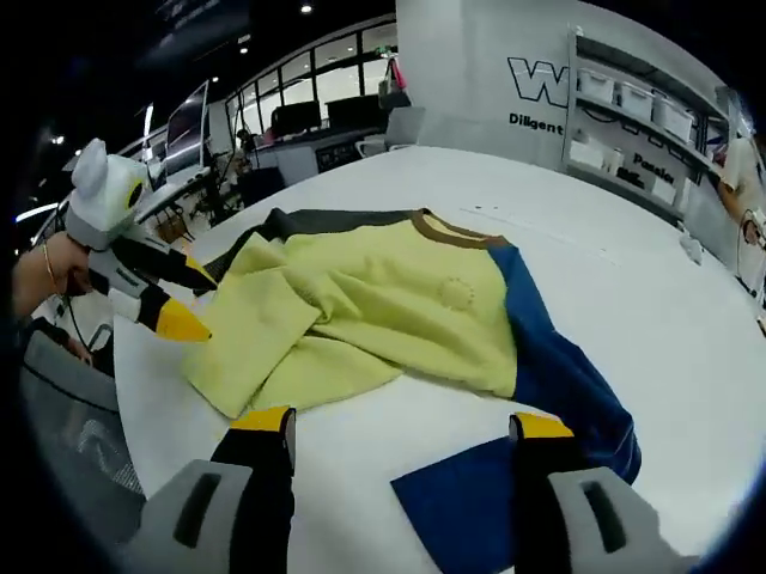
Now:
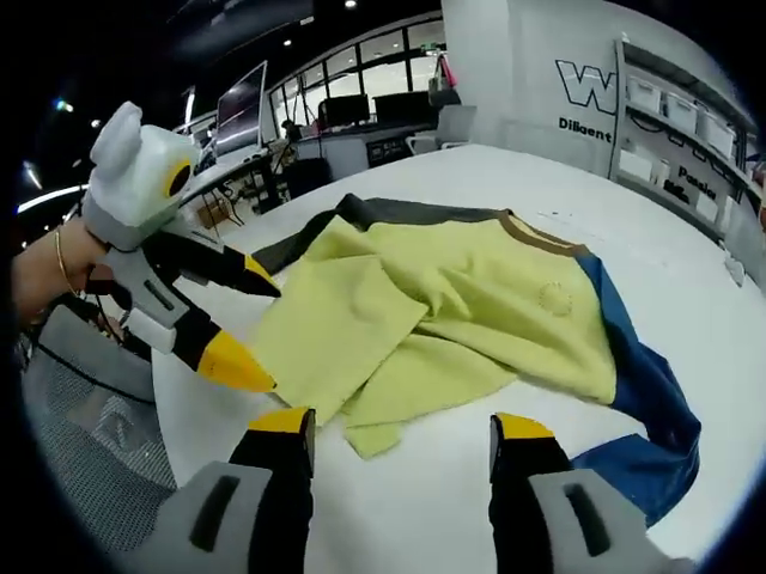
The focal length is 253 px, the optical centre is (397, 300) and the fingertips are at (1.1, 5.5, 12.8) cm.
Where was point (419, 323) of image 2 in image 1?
[312, 326]
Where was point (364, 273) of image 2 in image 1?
[271, 283]
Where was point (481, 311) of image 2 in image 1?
[373, 311]
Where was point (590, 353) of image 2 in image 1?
[489, 346]
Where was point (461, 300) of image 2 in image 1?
[351, 303]
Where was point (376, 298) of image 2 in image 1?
[278, 305]
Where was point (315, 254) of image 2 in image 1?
[236, 269]
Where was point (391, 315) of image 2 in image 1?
[288, 320]
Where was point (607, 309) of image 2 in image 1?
[513, 299]
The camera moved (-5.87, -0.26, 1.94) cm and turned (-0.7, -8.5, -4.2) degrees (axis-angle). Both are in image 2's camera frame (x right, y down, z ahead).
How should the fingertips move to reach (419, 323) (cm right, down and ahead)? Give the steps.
Same point in image 1: (312, 326)
Lens distortion: small
Without the rotation = (312, 326) rotated by (0.7, 8.5, 4.2) degrees = (351, 317)
Shift in x = 351 - 419 = -68 px
Pixels from centre = 351 - 397 = -46 px
Depth = (focal length * move right - pixels from centre * move ahead) / shift = (253 * (-5.87) - (-46) * 1.94) / (-68) = (-1485.11 - (-89.24)) / (-68) = -1395.87 / (-68) = 20.5 cm
Right of the camera = (x - centre x) * depth / focal length = (419 - 397) * 20.5 / 253 = 1.8 cm
Down from the camera = (y - centre y) * depth / focal length = (323 - 300) * 20.5 / 253 = 1.9 cm
Offset = (right, down, depth) - fingertips = (1.8, 1.9, 20.5) - (1.1, 5.5, 12.8) = (0.7, -3.6, 7.7) cm
Between the fingers? no
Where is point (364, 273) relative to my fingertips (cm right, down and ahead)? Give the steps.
Same point in image 1: (271, 283)
Lens distortion: too large to triangulate
Depth ~ 22.5 cm
Right of the camera = (x - centre x) * depth / focal length = (364 - 397) * 22.5 / 253 = -2.9 cm
Down from the camera = (y - centre y) * depth / focal length = (273 - 300) * 22.5 / 253 = -2.4 cm
Offset = (right, down, depth) - fingertips = (-2.9, -2.4, 22.5) - (1.1, 5.5, 12.8) = (-4.0, -7.9, 9.7) cm
Between the fingers? no
